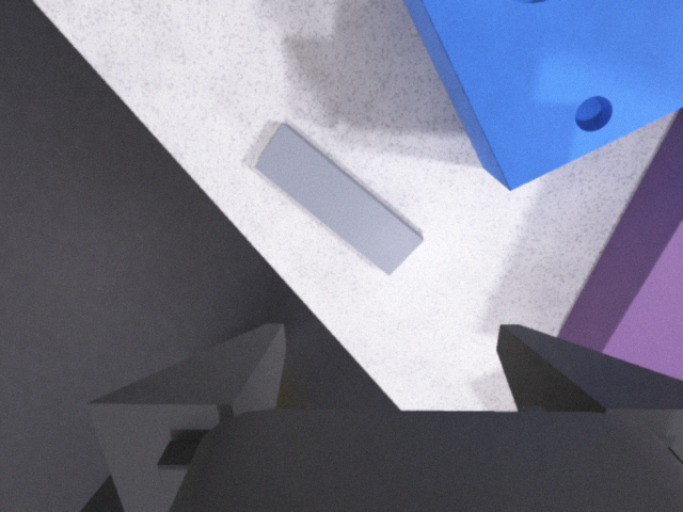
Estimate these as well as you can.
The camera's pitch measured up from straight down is 23°.
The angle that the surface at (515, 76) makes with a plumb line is 90°.
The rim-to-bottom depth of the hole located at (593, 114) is 0.9 centimetres.
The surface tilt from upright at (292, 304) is 90°.
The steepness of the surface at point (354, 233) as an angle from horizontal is 0°.
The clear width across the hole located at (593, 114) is 1.3 centimetres.
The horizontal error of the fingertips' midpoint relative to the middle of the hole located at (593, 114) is 9.3 centimetres.
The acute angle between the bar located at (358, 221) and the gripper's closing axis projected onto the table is 39°.
